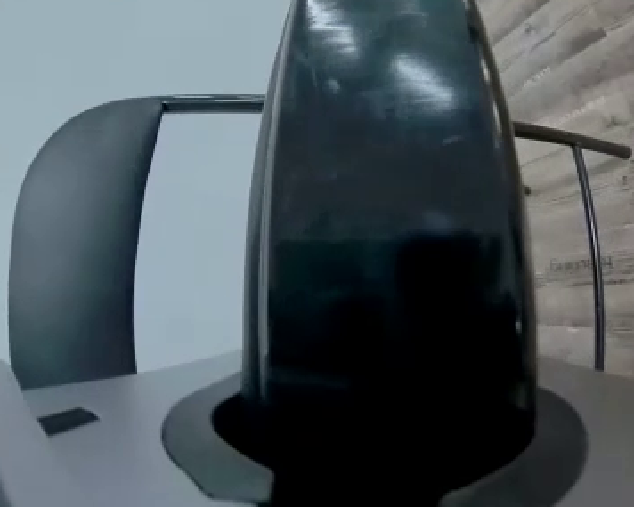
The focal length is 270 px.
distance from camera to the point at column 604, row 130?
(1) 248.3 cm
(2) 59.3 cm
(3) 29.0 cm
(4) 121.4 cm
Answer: 3
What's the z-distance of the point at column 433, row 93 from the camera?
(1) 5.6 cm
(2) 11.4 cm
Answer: 1
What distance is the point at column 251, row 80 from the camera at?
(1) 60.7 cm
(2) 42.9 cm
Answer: 1
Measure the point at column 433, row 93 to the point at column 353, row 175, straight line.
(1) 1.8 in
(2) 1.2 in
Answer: 2
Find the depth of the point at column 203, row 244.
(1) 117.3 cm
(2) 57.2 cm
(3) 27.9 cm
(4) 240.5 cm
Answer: 2
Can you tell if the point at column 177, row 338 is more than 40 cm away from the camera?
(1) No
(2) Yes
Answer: 2
